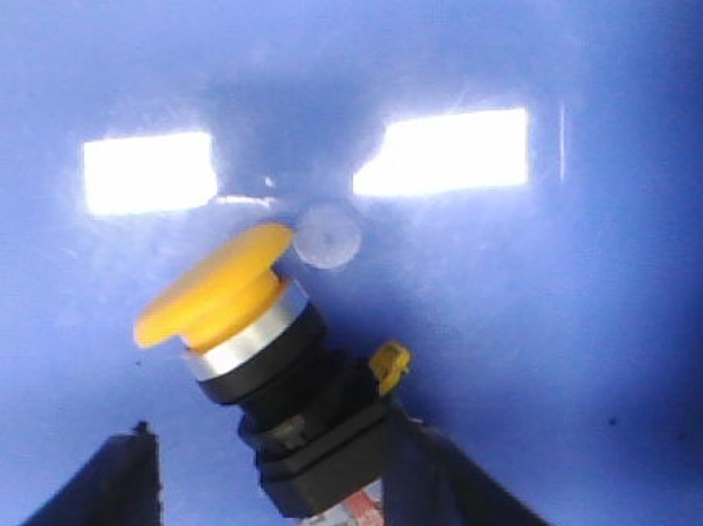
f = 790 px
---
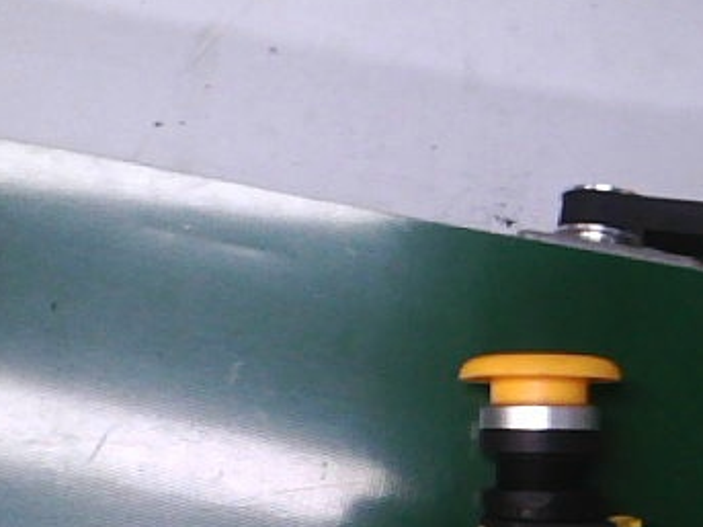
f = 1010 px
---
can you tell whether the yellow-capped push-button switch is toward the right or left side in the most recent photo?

right

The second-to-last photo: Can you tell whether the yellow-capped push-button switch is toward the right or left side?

left

